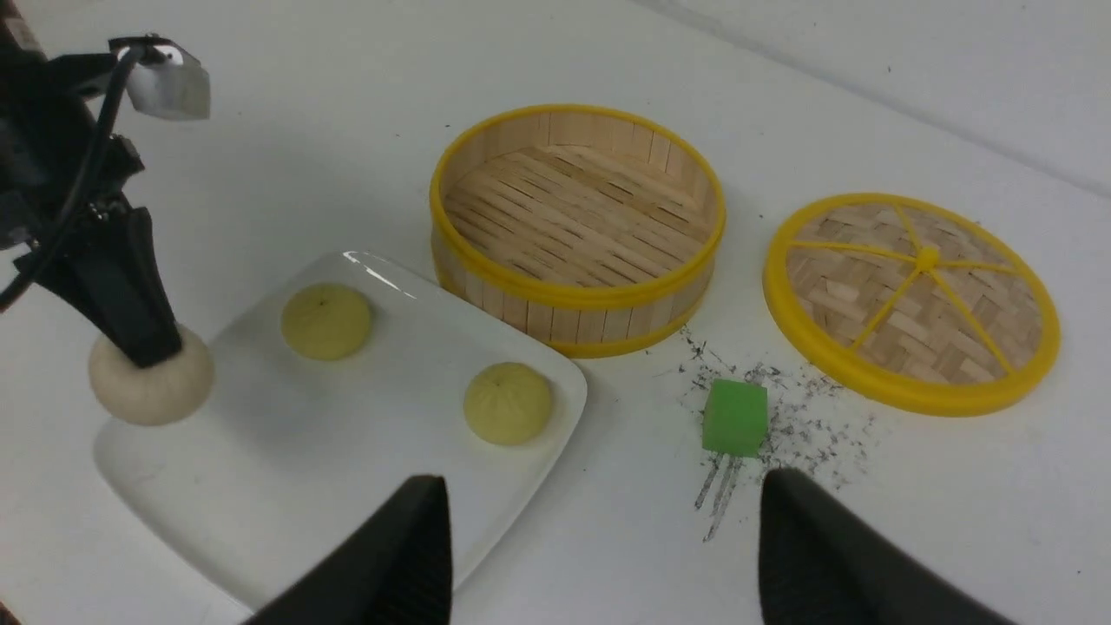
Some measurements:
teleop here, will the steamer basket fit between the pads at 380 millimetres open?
Yes.

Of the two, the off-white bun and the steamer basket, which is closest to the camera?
Of the two, the off-white bun and the steamer basket, the one nearest the camera is the off-white bun.

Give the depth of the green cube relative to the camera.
In this image, the depth of the green cube is roughly 498 millimetres.

